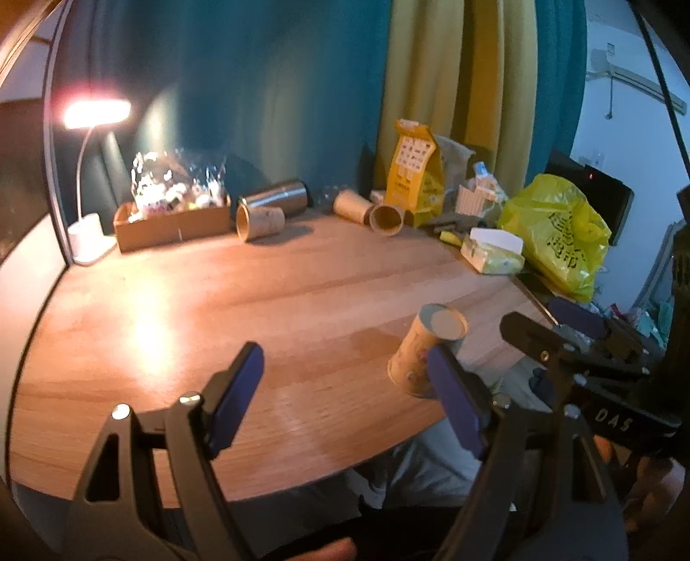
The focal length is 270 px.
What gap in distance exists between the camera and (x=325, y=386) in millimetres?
263

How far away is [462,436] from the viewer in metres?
0.07

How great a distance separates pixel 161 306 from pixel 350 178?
59.6 centimetres

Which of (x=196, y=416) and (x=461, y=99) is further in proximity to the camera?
(x=461, y=99)

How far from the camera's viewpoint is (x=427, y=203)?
2.038 feet

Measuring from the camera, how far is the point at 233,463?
17.7 cm

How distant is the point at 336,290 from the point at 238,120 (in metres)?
0.46

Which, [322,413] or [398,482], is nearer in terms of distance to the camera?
[322,413]

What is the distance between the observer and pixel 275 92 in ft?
1.62

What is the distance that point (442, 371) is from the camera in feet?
0.32

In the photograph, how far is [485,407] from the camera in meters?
0.07

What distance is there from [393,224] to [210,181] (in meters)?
0.43

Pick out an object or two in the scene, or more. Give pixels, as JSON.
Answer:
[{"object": "cup", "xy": [424, 349]}]

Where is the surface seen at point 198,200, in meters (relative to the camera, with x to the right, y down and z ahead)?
(-0.301, -0.167, 0.470)

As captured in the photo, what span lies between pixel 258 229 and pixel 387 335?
0.32 meters

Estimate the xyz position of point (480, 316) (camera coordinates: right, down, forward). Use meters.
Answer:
(0.222, 0.056, 0.387)

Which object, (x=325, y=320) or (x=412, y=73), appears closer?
(x=325, y=320)

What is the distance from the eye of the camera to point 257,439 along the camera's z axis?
0.20 m
